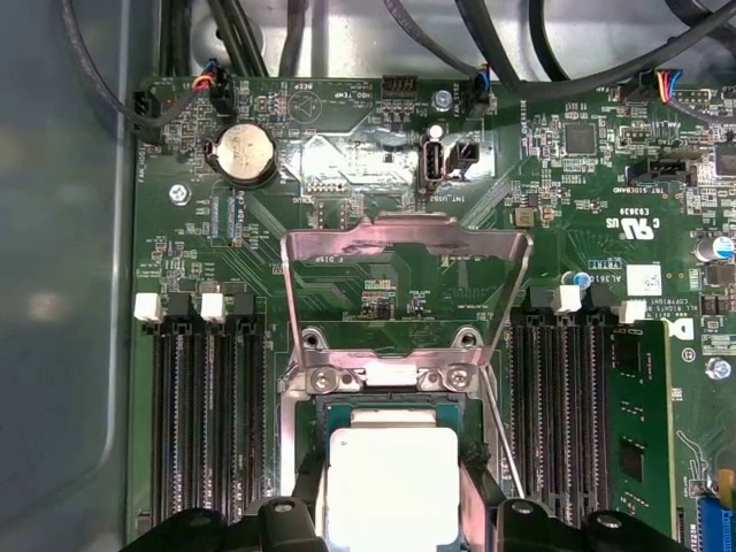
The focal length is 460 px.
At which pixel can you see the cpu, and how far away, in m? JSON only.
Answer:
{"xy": [391, 489], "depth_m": 0.145}

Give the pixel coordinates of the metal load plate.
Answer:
(403, 238)

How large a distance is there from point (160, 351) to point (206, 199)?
5.5 centimetres

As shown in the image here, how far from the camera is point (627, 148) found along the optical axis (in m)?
0.170

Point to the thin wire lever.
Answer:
(503, 437)

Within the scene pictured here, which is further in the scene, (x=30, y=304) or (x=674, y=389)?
(x=674, y=389)

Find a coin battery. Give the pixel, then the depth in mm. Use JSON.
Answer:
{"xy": [243, 153], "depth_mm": 159}

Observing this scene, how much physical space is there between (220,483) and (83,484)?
0.041 metres

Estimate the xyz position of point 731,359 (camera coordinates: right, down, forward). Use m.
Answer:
(0.135, 0.029, 0.167)

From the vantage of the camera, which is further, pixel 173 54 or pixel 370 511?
pixel 173 54

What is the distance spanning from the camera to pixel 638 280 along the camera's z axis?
16.7 cm

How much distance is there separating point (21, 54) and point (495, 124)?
0.473 feet

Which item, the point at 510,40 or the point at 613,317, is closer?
the point at 613,317

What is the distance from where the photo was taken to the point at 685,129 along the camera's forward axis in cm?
17.1

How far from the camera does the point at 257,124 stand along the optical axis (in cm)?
15.9

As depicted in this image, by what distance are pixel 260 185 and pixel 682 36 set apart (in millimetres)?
157

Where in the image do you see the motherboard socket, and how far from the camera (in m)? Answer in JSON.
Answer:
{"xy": [380, 375], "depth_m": 0.155}

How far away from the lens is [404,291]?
0.164 metres

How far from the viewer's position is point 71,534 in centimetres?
13.0

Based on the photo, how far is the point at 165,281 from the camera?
160mm

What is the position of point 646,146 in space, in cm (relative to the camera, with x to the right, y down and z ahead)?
(10.6, -5.1, 17.0)

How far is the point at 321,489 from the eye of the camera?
0.423 feet
